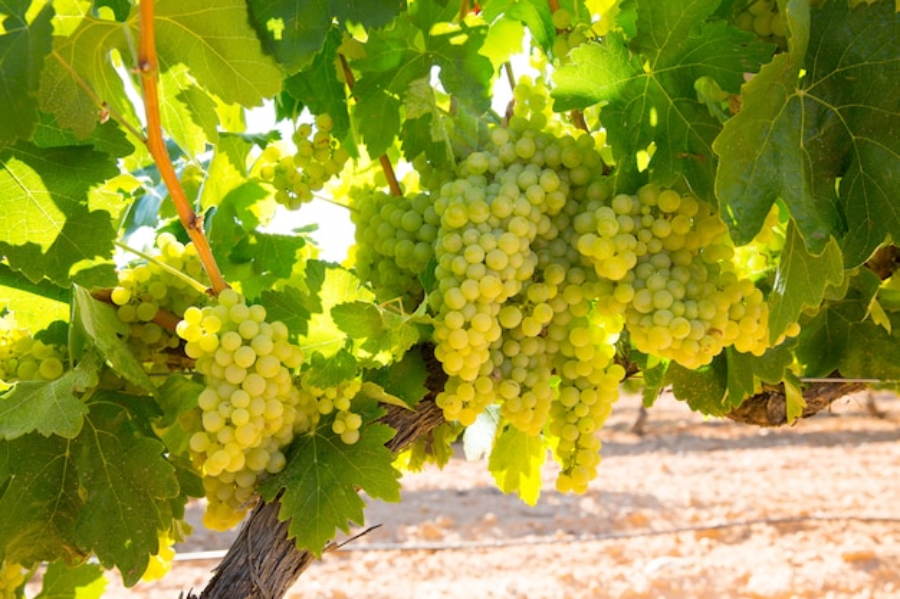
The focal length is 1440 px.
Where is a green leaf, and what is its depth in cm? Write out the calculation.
Position in the image: (121, 490)
Edge pixels: (111, 402), (132, 583)
Span in pixels = sqrt((132 - 111)^2 + (583 - 402)^2) = 182 px
Physical span: about 13.6 cm
Depth = focal length * physical span / span in pixels = 1440 * 13.6 / 182 = 107.6 cm
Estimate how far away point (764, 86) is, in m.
0.943
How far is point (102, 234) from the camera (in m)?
1.037
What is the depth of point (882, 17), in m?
0.966
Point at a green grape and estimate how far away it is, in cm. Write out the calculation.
Position in the image: (239, 401)
Edge pixels: (233, 525), (239, 295)
Span in pixels = sqrt((239 - 233)^2 + (525 - 295)^2) = 230 px
Physical span: about 16.2 cm
Depth = focal length * physical span / span in pixels = 1440 * 16.2 / 230 = 101.4 cm
